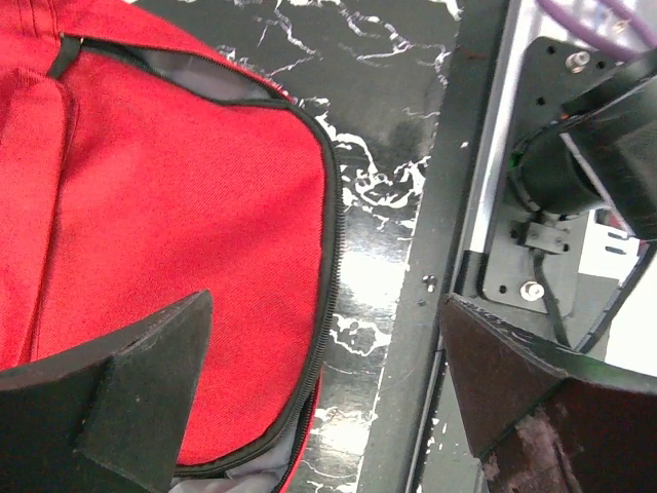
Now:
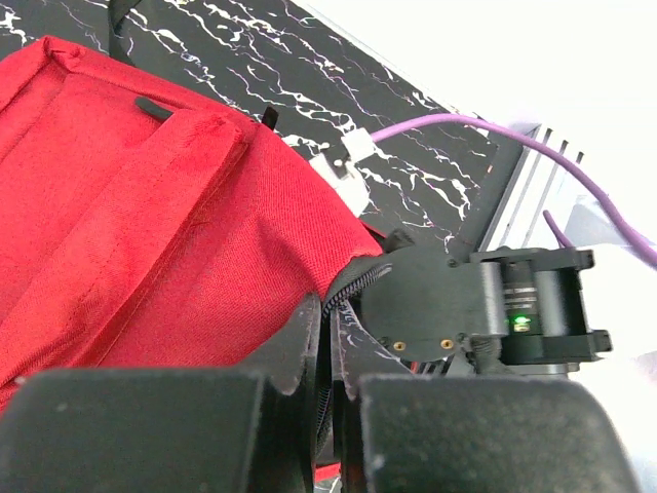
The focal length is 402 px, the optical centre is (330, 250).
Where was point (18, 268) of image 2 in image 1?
out of view
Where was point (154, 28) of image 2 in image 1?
out of view
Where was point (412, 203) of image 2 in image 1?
[365, 21]
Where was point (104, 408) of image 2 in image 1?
on the gripper
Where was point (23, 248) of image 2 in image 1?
out of view
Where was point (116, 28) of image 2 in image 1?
out of view
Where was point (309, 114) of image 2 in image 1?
out of view
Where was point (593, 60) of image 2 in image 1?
out of view
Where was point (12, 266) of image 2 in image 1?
out of view
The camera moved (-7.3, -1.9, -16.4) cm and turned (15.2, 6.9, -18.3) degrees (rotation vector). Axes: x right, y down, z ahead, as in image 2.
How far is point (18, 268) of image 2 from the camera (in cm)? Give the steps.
In image 1: out of view, so can't triangulate
Estimated depth: about 32.0 cm
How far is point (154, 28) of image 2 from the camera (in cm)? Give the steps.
In image 1: out of view, so can't triangulate
Estimated depth: about 46.5 cm
